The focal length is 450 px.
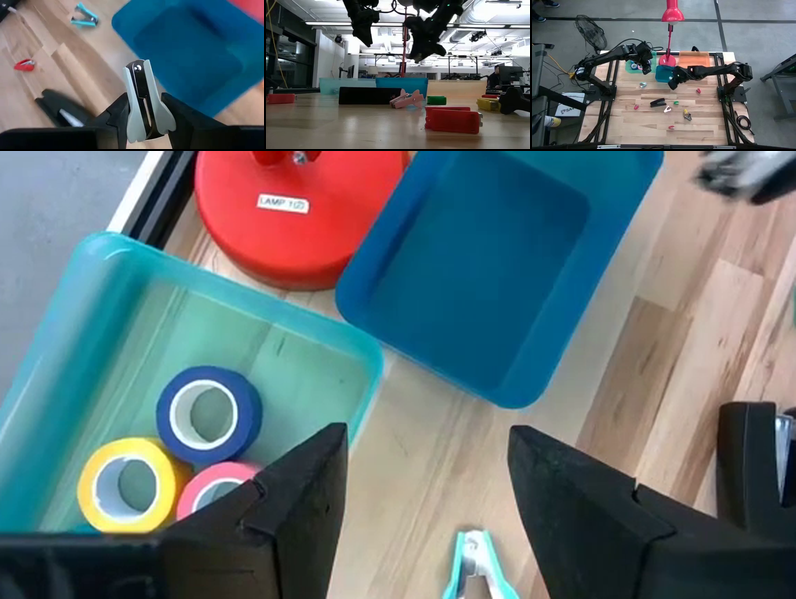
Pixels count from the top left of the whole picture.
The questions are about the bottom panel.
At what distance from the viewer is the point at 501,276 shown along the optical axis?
316mm

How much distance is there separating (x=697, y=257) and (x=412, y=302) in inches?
8.14

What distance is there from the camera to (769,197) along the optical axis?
18.5cm

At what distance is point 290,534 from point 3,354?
1.494 metres

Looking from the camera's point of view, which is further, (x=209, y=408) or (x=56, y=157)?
(x=56, y=157)

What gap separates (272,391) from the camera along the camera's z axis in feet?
1.001

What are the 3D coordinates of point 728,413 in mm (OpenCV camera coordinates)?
(219, 26, 297)

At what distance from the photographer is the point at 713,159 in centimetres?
18.0

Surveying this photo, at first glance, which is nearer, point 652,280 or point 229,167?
point 229,167

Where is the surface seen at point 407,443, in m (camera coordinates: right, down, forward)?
(0.006, 0.046, 0.304)

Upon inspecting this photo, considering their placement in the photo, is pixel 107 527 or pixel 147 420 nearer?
pixel 107 527

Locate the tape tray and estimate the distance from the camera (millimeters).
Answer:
(111,330), 295 millimeters

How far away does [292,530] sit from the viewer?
0.211ft

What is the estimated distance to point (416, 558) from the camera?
0.970ft

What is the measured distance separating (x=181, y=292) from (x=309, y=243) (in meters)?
0.100

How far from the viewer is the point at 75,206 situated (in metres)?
1.189

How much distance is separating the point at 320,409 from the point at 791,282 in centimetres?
34.5

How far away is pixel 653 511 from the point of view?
6.5 cm
